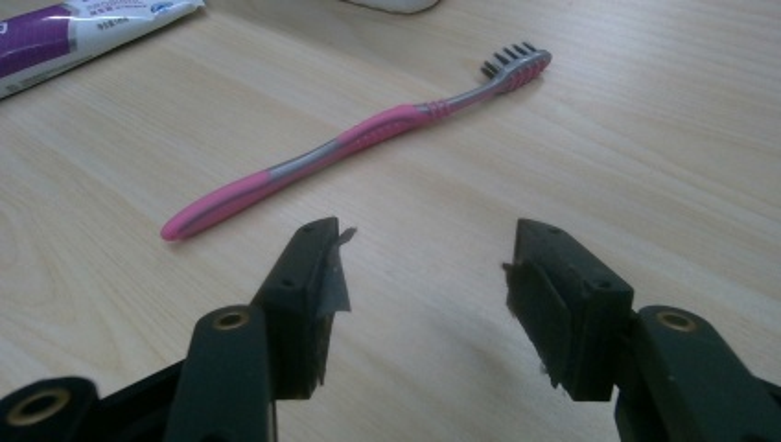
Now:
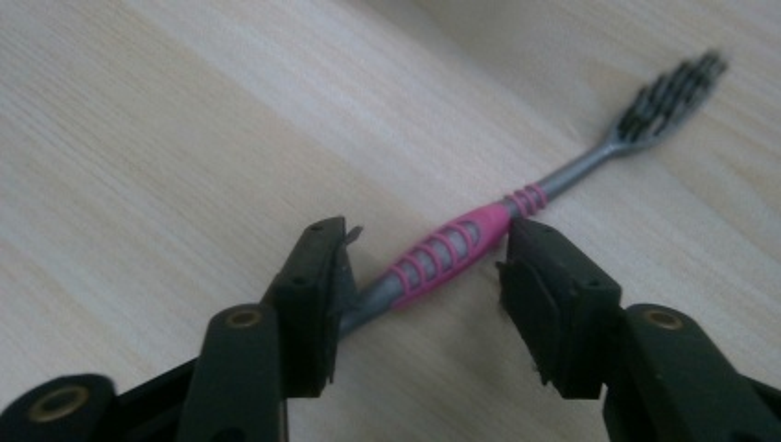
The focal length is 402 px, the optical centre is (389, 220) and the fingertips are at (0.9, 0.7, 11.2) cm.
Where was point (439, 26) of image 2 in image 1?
[370, 48]
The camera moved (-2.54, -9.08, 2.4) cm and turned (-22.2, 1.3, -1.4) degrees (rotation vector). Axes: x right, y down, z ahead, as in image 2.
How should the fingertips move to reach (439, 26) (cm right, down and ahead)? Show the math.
Same point in image 1: (370, 48)
Lens distortion: small
Corrected for the turn = (370, 48) rotated by (22.2, -1.3, 1.4) degrees = (361, -188)
Parallax in y = -188 - 26 = -214 px
Pixels from centre = -188 - 220 = -408 px
Depth = (focal length * move down - pixels from centre * move ahead) / parallax = (402 * (-9.08) - (-408) * 2.4) / (-214) = (-3650.16 - (-979.2)) / (-214) = -2670.96 / (-214) = 12.5 cm
Right of the camera = (x - centre x) * depth / focal length = (439 - 389) * 12.5 / 402 = 1.6 cm
Down from the camera = (y - centre y) * depth / focal length = (26 - 220) * 12.5 / 402 = -6.0 cm
Offset = (right, down, depth) - fingertips = (1.6, -6.0, 12.5) - (0.9, 0.7, 11.2) = (0.7, -6.7, 1.3) cm
Between the fingers? no
